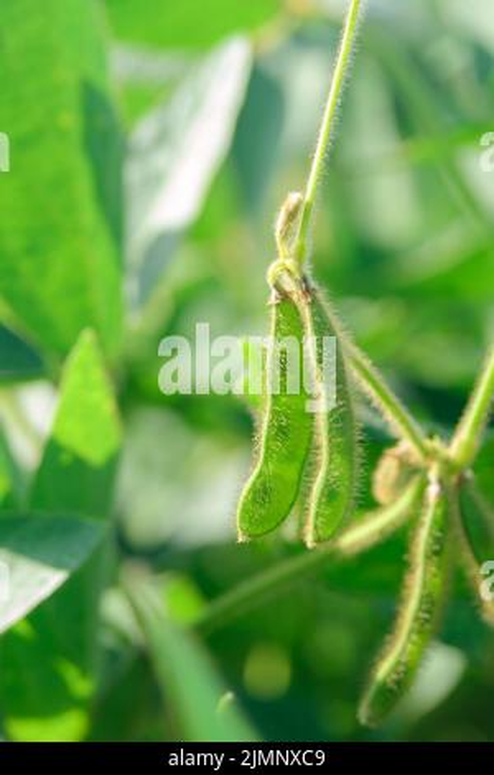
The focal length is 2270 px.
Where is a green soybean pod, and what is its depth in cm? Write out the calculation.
Pixel: (330, 427)
Endpoints: (313, 289), (330, 536)
Size in the image = √((330 - 313)² + (536 - 289)²) = 248 px
Physical size ≈ 4.5 cm
Distance = focal length × physical size / size in the image = 2270 × 4.5 / 248 = 41.2 cm
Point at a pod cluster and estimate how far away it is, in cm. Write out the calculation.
Pixel: (303, 424)
Endpoints: (307, 282), (307, 543)
Size in the image = 543 - 282 = 261 px
Physical size ≈ 4.7 cm
Distance = focal length × physical size / size in the image = 2270 × 4.7 / 261 = 40.9 cm
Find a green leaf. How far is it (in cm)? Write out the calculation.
Pixel: (180, 157)
Endpoints: (134, 299), (233, 38)
Size in the image = √((233 - 134)² + (299 - 38)²) = 279 px
Physical size ≈ 6.6 cm
Distance = focal length × physical size / size in the image = 2270 × 6.6 / 279 = 53.7 cm
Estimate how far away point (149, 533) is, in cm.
59.2
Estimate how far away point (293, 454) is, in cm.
41.4
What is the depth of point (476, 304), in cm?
62.6
